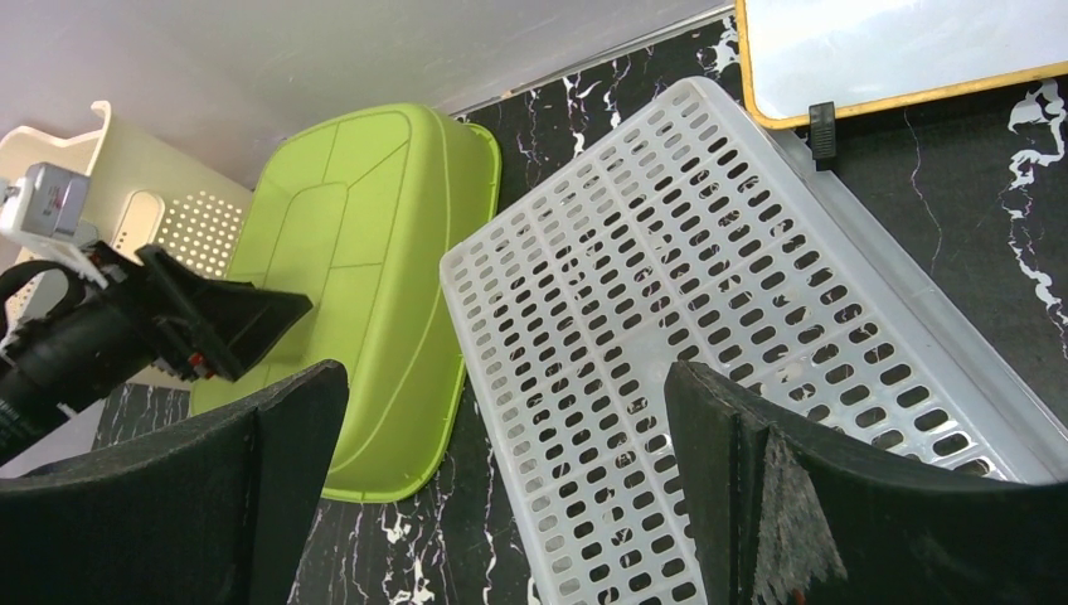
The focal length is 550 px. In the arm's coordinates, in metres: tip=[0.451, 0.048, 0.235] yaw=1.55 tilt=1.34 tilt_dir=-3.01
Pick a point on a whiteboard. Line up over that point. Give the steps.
Whiteboard: pixel (873, 56)
Going straight down, the gripper lands at: (652, 437)
Error right in the picture: about 0.134 m
Error up in the picture: about 0.203 m
Picture right, in the arm's axes = (cos(yaw), sin(yaw)) = (cos(1.55), sin(1.55)) = (0.021, 1.000)
Picture up, in the arm's axes = (-sin(yaw), cos(yaw)) = (-1.000, 0.021)
Move = error right * picture right + error up * picture up = 0.134 * (0.021, 1.000) + 0.203 * (-1.000, 0.021) = (-0.200, 0.138) m
New position = tip + move = (0.451, 0.048) + (-0.200, 0.138) = (0.251, 0.186) m
Distance to move = sqrt((-0.200)^2 + 0.138^2) = 0.243 m
Lined up to begin with (within 0.02 m)? 0.243 >= 0.02, so no
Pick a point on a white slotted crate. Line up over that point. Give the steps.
White slotted crate: pixel (673, 255)
Going straight down, the gripper lands at: (652, 437)
Error right in the picture: about 0.021 m
Error up in the picture: about 0.085 m
Picture right, in the arm's axes = (cos(yaw), sin(yaw)) = (cos(1.55), sin(1.55)) = (0.021, 1.000)
Picture up, in the arm's axes = (-sin(yaw), cos(yaw)) = (-1.000, 0.021)
Move = error right * picture right + error up * picture up = 0.021 * (0.021, 1.000) + 0.085 * (-1.000, 0.021) = (-0.085, 0.023) m
New position = tip + move = (0.451, 0.048) + (-0.085, 0.023) = (0.366, 0.071) m
Distance to move = sqrt((-0.085)^2 + 0.023^2) = 0.088 m
Lined up to begin with (within 0.02 m)? 0.088 >= 0.02, so no
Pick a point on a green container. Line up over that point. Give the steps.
Green container: pixel (375, 192)
Going straight down, the gripper lands at: (652, 437)
Error right in the picture: about -0.213 m
Error up in the picture: about 0.221 m
Picture right, in the arm's axes = (cos(yaw), sin(yaw)) = (cos(1.55), sin(1.55)) = (0.021, 1.000)
Picture up, in the arm's axes = (-sin(yaw), cos(yaw)) = (-1.000, 0.021)
Move = error right * picture right + error up * picture up = -0.213 * (0.021, 1.000) + 0.221 * (-1.000, 0.021) = (-0.225, -0.208) m
New position = tip + move = (0.451, 0.048) + (-0.225, -0.208) = (0.226, -0.160) m
Distance to move = sqrt((-0.225)^2 + (-0.208)^2) = 0.306 m
Lined up to begin with (within 0.02 m)? 0.306 >= 0.02, so no
